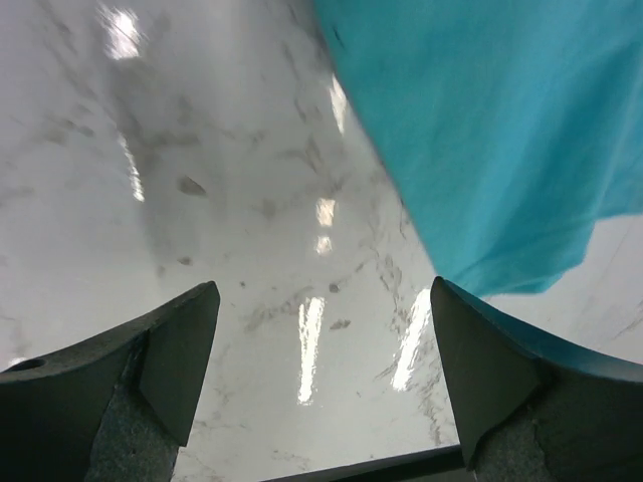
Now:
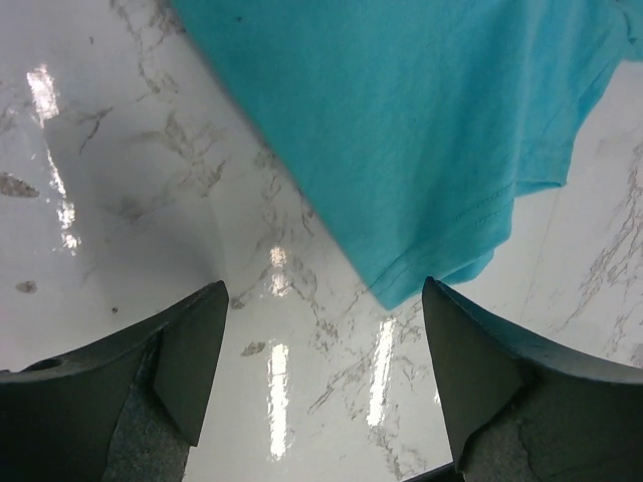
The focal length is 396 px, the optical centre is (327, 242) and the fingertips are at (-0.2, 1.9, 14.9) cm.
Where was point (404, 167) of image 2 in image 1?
[494, 191]
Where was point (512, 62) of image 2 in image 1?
[615, 111]
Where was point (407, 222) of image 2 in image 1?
[488, 236]
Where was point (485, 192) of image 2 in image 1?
[567, 221]
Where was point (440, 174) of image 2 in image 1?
[527, 199]
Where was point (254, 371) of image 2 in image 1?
[337, 342]
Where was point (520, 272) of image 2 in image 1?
[582, 287]
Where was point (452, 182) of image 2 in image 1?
[536, 207]
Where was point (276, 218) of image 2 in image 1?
[379, 224]
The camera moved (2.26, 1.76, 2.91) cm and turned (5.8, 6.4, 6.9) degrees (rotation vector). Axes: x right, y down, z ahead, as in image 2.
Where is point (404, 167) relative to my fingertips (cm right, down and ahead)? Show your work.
Match in image 1: (494, 191)
Lens distortion: small
Corrected for the turn = (494, 191) rotated by (-5.8, -6.4, -6.9) degrees = (438, 216)
Disparity in y = 216 - 167 = 49 px
Pixels from centre = 216 - 242 = -26 px
Depth = (focal length * move down - pixels from centre * move ahead) / disparity = (396 * 1.76 - (-26) * 2.91) / 49 = (696.96 - (-75.66)) / 49 = 772.62 / 49 = 15.8 cm
Right of the camera = (x - centre x) * depth / focal length = (404 - 327) * 15.8 / 396 = 3.1 cm
Down from the camera = (y - centre y) * depth / focal length = (167 - 242) * 15.8 / 396 = -3.0 cm
From the fingertips = (right, down, depth) - fingertips = (3.1, -3.0, 15.8) - (-0.2, 1.9, 14.9) = (3.3, -4.9, 0.9) cm
Between the fingers? no
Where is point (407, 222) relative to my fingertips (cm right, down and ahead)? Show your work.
Match in image 1: (488, 236)
Lens distortion: small
Corrected for the turn = (488, 236) rotated by (-5.8, -6.4, -6.9) degrees = (439, 260)
Disparity in y = 260 - 222 = 38 px
Pixels from centre = 260 - 242 = 18 px
Depth = (focal length * move down - pixels from centre * move ahead) / disparity = (396 * 1.76 - 18 * 2.91) / 38 = (696.96 - 52.38) / 38 = 644.58 / 38 = 17.0 cm
Right of the camera = (x - centre x) * depth / focal length = (407 - 327) * 17.0 / 396 = 3.4 cm
Down from the camera = (y - centre y) * depth / focal length = (222 - 242) * 17.0 / 396 = -0.9 cm
From the fingertips = (right, down, depth) - fingertips = (3.4, -0.9, 17.0) - (-0.2, 1.9, 14.9) = (3.6, -2.8, 2.1) cm
Between the fingers? no
